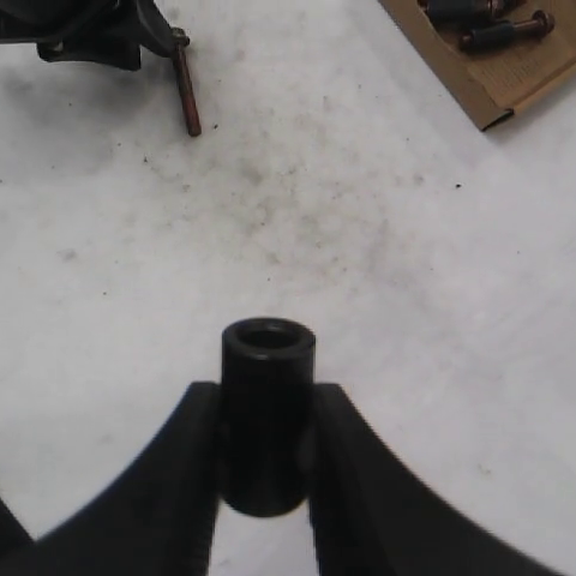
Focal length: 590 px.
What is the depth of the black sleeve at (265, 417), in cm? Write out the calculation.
Physical size: about 3.8 cm
Opposite edges: (264, 517), (268, 318)
Size in pixels = sqrt((268 - 264)^2 + (517 - 318)^2) = 199 px
Depth = focal length * physical size / size in pixels = 590 * 3.8 / 199 = 11.3 cm
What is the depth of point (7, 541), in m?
0.363
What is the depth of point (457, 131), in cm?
44.6
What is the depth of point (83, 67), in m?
0.413
